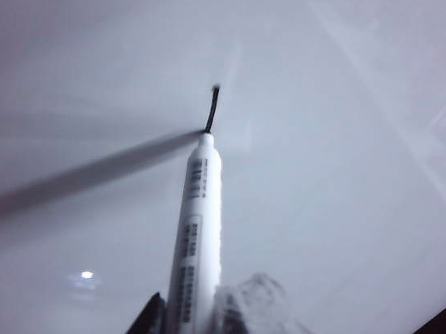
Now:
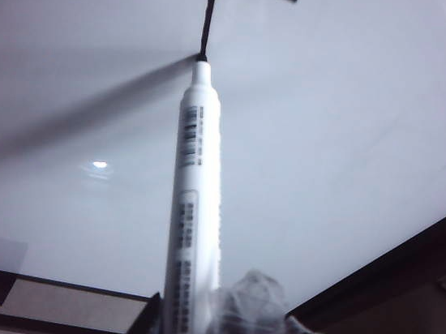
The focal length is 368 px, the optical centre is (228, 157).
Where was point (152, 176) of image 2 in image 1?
hidden
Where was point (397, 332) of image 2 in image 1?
out of view
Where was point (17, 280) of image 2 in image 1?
out of view
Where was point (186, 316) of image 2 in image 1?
on the gripper
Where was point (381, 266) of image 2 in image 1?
out of view
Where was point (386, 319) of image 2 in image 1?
out of view
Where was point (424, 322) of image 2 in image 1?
out of view
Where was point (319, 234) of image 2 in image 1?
out of view
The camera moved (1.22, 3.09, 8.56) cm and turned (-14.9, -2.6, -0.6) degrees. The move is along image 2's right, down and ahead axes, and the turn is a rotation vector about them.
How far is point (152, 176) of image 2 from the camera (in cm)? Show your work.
Match in image 1: hidden, so can't triangulate
Estimated depth ≈ 23.0 cm
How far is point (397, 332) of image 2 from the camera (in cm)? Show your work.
Match in image 1: out of view, so can't triangulate
Estimated depth ≈ 125.2 cm
